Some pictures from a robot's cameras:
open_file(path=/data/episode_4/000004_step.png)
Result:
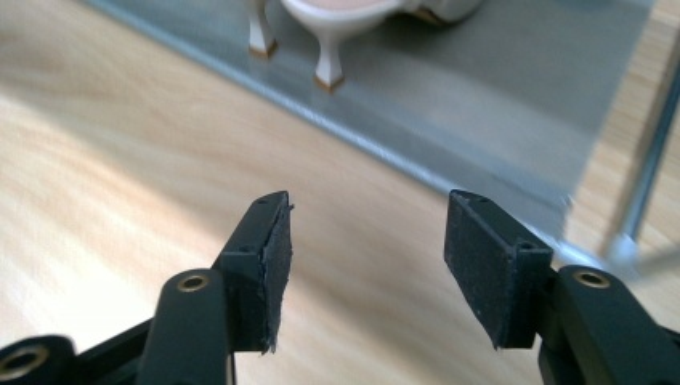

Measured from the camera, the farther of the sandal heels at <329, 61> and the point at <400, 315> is the sandal heels at <329, 61>.
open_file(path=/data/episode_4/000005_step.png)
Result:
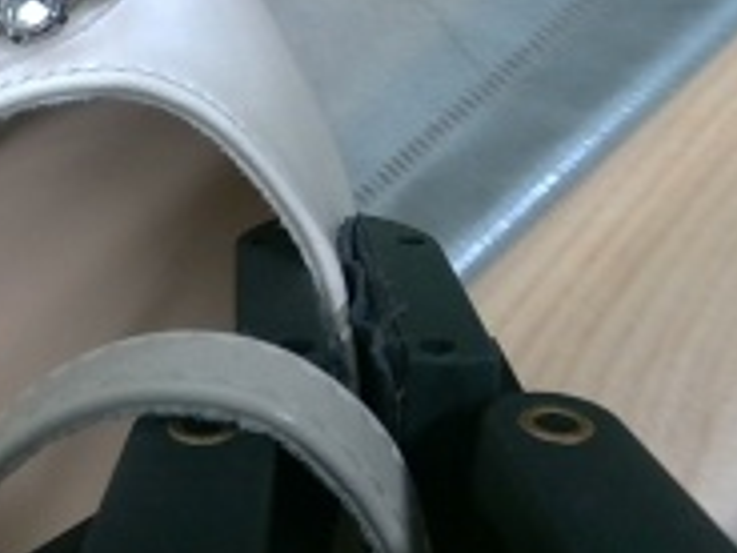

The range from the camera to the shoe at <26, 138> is 162 mm.
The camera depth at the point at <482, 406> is 89 mm.
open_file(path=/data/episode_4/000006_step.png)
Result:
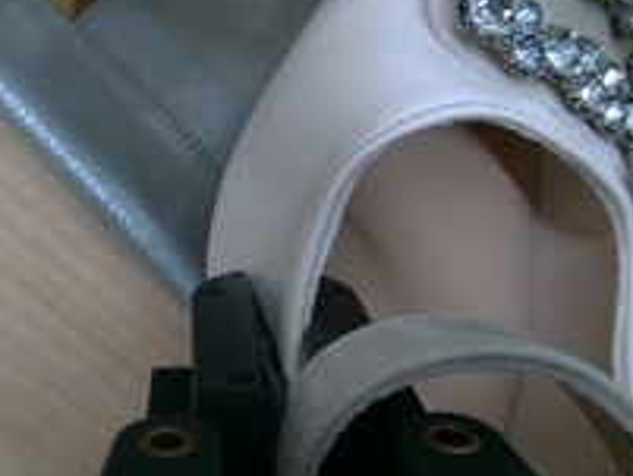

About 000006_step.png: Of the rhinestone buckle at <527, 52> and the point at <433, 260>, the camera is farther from the point at <433, 260>.
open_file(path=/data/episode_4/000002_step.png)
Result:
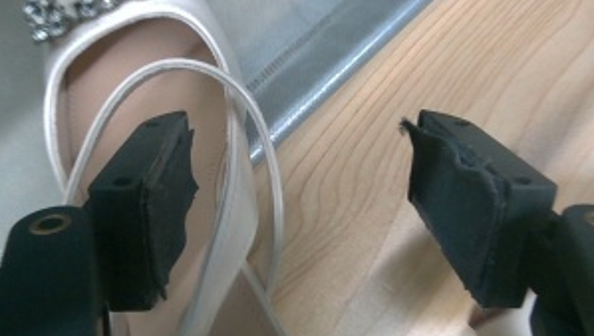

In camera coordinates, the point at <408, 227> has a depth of 180 mm.
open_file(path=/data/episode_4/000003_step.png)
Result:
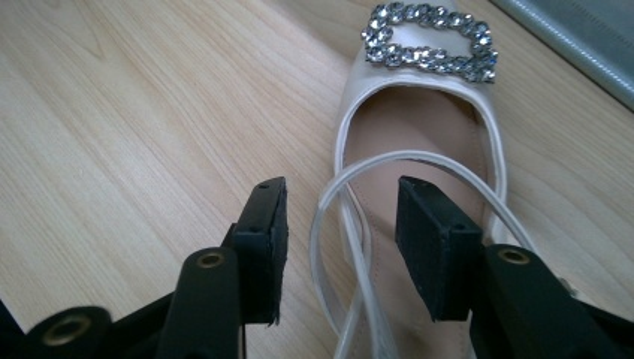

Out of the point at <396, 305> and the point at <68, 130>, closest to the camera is the point at <396, 305>.
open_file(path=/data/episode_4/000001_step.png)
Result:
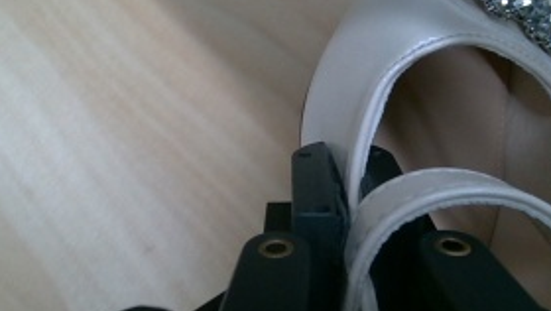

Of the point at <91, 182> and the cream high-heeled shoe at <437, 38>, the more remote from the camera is the point at <91, 182>.
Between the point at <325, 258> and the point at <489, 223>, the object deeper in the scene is the point at <489, 223>.
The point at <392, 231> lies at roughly 77 mm from the camera.
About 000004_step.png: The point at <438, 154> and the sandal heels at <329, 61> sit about 89 mm from each other.
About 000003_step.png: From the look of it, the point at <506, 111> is 171 mm from the camera.
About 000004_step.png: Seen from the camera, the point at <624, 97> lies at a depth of 223 mm.
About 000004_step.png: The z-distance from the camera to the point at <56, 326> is 173 mm.
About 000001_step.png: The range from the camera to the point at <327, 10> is 167 mm.
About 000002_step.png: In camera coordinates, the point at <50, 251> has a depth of 65 mm.
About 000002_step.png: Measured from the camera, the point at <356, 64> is 193 mm away.
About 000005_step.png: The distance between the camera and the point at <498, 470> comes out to 75 mm.
